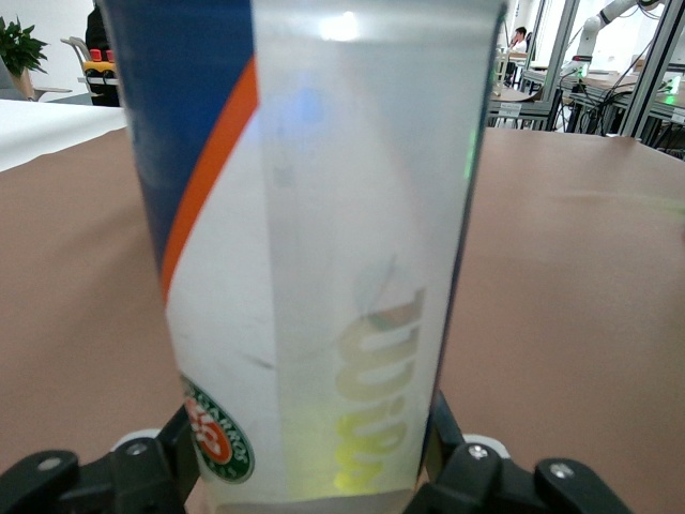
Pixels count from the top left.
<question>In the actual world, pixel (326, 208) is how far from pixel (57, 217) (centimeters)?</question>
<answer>It comes to 51.7 cm.</answer>
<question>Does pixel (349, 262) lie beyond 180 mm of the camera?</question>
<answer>no</answer>
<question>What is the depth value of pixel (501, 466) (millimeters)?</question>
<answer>It's roughly 106 mm from the lens.</answer>
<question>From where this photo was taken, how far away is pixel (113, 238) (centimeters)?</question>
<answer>Around 42.8 cm.</answer>
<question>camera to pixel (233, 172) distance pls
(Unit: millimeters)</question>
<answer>The camera is 66 mm from pixel (233, 172).</answer>
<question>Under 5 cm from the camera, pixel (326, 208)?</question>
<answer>no</answer>
